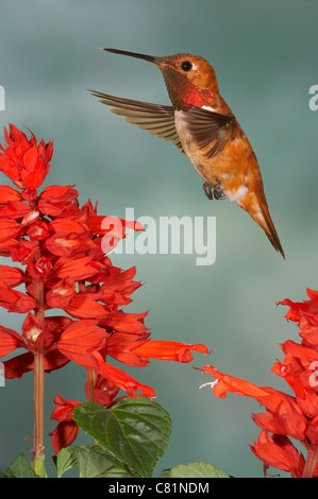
The green flower stem near (39, 391) — how wide is it in reality in cm? Answer in a sentence. I'd estimate 0.3 cm.
Kindly provide the distance between the green leaf near (128, 431) and the green flower stem near (39, 391). Report lengths in cm. Tell me briefly. Around 3.2 cm.
Let me know the depth of the green leaf near (128, 431). Report lengths in cm. Answer in a sentence. Its depth is about 30.2 cm.
